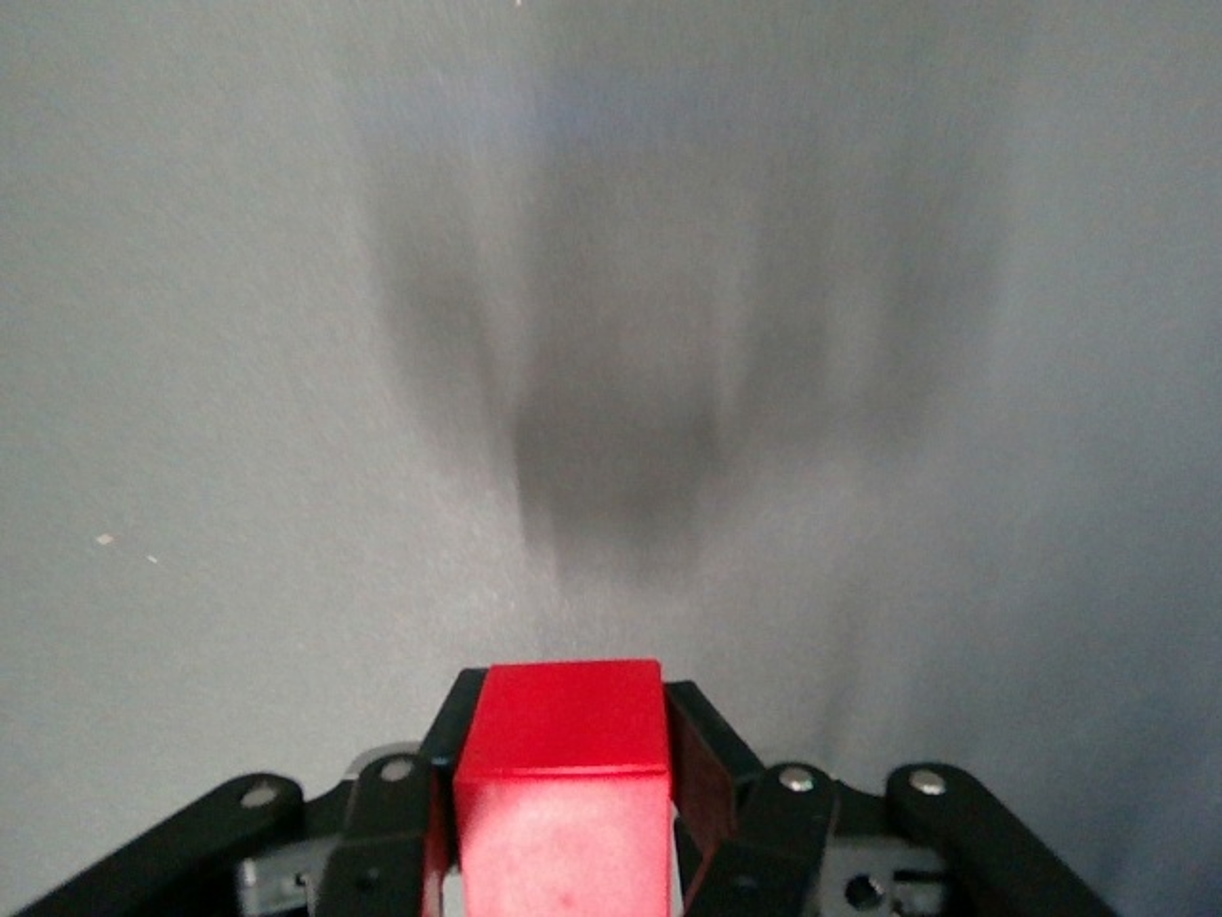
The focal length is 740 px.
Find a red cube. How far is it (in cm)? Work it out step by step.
Pixel: (562, 776)
Edges: (455, 788), (673, 788)
Span in the image = 673 − 455 = 218 px
Real span ≈ 3.4 cm
Depth = focal length × real span ÷ span in the image = 740 × 3.4 ÷ 218 = 11.5 cm
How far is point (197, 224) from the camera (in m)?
0.164
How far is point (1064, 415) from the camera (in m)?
0.189
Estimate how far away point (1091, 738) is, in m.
0.222
